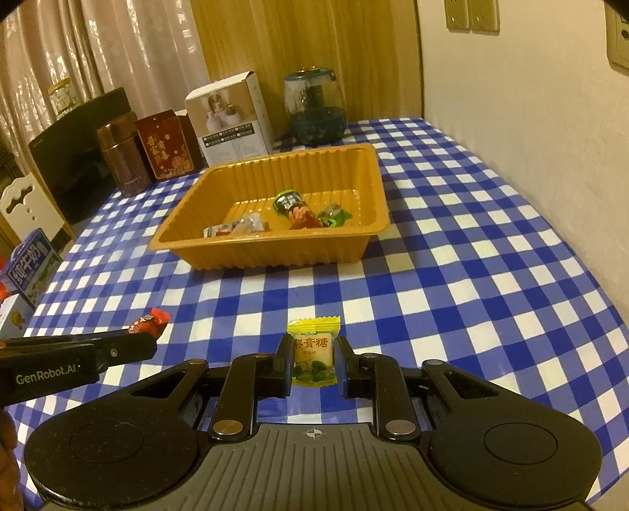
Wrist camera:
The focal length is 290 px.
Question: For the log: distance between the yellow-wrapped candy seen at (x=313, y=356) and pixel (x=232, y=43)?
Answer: approximately 68 cm

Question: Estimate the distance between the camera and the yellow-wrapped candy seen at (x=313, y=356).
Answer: approximately 13 cm

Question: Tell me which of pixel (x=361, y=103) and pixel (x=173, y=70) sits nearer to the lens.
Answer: pixel (x=361, y=103)

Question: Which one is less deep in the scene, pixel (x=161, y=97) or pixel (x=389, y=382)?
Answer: pixel (x=389, y=382)

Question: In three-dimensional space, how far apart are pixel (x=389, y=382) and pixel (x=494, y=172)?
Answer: approximately 51 cm

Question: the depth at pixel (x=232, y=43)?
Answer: approximately 49 cm

